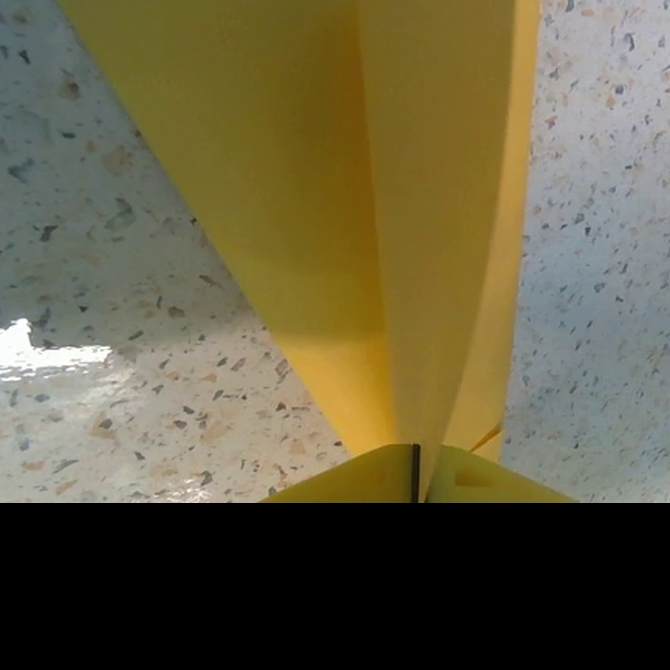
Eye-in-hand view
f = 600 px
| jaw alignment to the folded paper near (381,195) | left: 0.7cm and up: 3.4cm |
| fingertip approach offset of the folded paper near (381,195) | 3.2cm |
